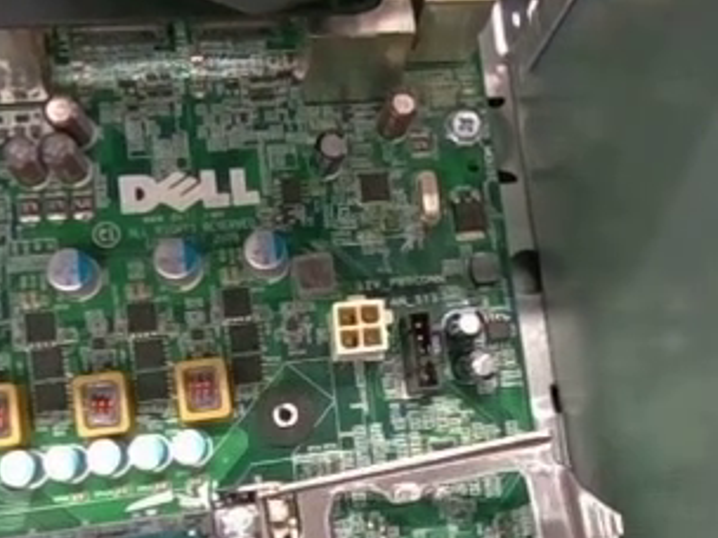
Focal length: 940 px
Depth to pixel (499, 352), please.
19.1cm
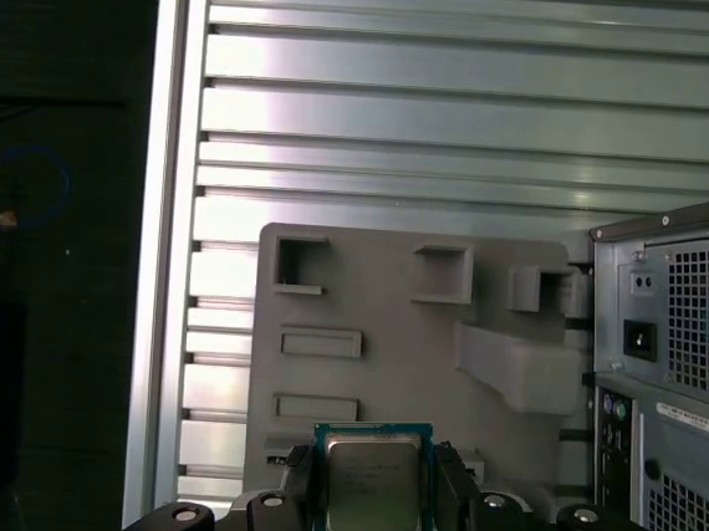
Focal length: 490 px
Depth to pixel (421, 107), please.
36.0cm
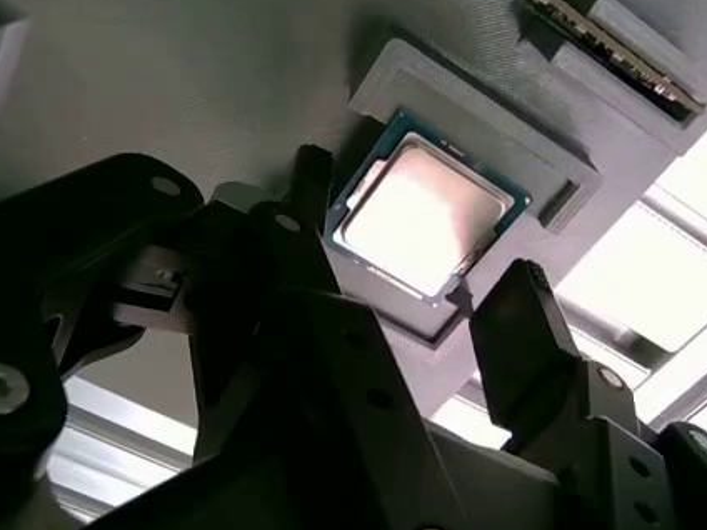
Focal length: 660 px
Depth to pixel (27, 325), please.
7.3cm
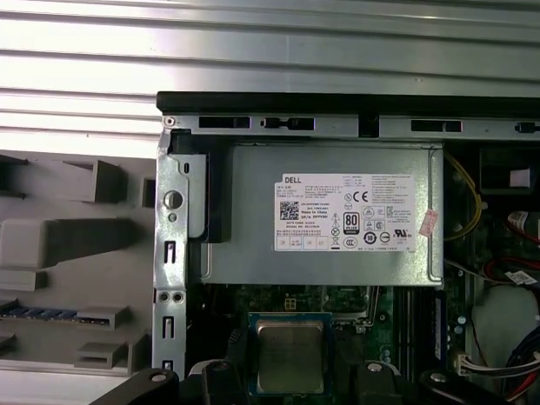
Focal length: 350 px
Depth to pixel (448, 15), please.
35.7cm
